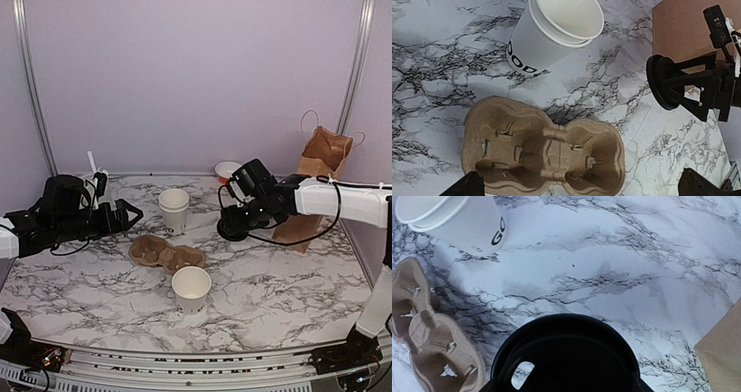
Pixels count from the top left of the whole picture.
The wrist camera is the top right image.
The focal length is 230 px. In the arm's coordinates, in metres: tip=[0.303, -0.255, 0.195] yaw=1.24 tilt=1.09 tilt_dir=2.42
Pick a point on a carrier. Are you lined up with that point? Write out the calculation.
Carrier: at (541, 151)
Spot straight below the gripper: (493, 183)
Error right in the picture ~ 0.054 m
Error up in the picture ~ 0.041 m
Picture right, in the arm's axes = (cos(yaw), sin(yaw)) = (cos(1.24), sin(1.24)) = (0.325, 0.946)
Picture up, in the arm's axes = (-sin(yaw), cos(yaw)) = (-0.946, 0.325)
Move = error right * picture right + error up * picture up = 0.054 * (0.325, 0.946) + 0.041 * (-0.946, 0.325) = (-0.021, 0.064) m
Target = tip + move = (0.303, -0.255) + (-0.021, 0.064) = (0.282, -0.191) m
Distance to move = sqrt((-0.021)**2 + 0.064**2) = 0.067 m
Lined up (within 0.02 m)? 0.067 >= 0.02, so no
